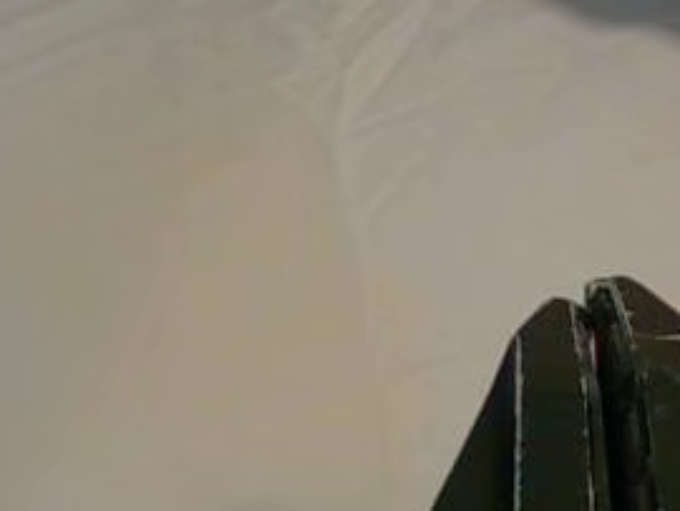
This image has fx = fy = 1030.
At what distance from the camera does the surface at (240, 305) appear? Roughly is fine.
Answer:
Around 32 centimeters.
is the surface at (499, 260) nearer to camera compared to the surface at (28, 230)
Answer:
Yes.
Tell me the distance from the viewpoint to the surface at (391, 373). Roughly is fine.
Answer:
Around 30 centimeters.
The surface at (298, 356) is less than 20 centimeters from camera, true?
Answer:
No.
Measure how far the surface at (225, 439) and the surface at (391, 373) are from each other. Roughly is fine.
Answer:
Best guess: 5 centimeters.
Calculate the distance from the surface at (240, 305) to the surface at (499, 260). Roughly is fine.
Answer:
I'd say 8 centimeters.
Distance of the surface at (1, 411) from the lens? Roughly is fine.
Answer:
I'd say 33 centimeters.
